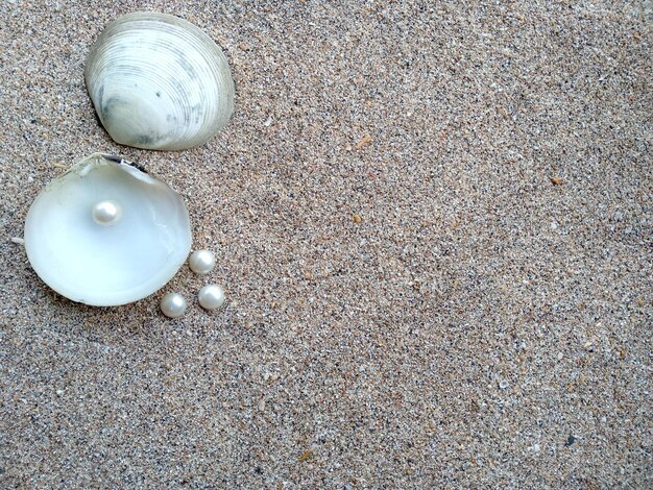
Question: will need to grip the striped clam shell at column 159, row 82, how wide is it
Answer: The striped clam shell at column 159, row 82 is approximately 48 mm in width.

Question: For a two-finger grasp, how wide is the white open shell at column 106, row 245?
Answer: The real width of the white open shell at column 106, row 245 is roughly 52 mm.

